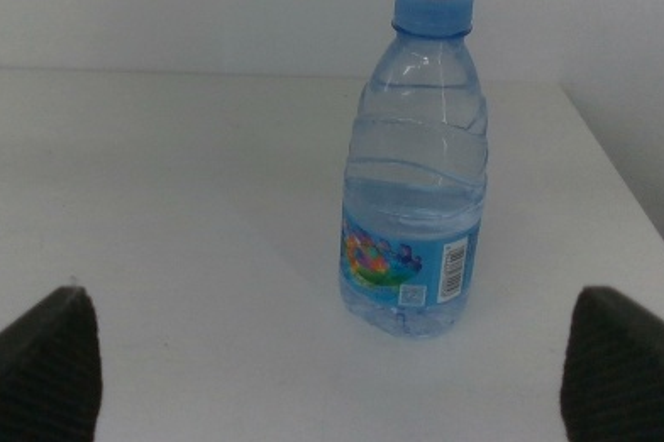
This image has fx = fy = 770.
Compared with the jaws, is the bottle on the left or the right?
right

Quick check: fingertips to the bottle, along the approach axis, how far? Measure in centimeters.
around 20.4cm

